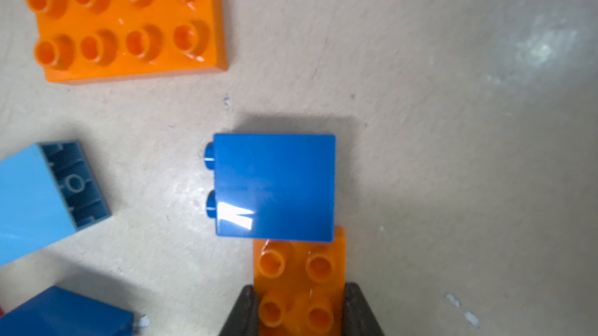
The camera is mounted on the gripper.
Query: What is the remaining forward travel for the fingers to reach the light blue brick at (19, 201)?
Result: 1.4 centimetres
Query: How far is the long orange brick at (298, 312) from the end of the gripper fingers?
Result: 0.7 centimetres
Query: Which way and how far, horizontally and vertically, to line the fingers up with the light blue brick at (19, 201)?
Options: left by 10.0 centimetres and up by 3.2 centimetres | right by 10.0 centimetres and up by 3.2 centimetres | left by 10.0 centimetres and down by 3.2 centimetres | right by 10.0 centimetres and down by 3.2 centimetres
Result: left by 10.0 centimetres and up by 3.2 centimetres
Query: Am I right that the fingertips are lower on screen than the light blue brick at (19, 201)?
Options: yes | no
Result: yes
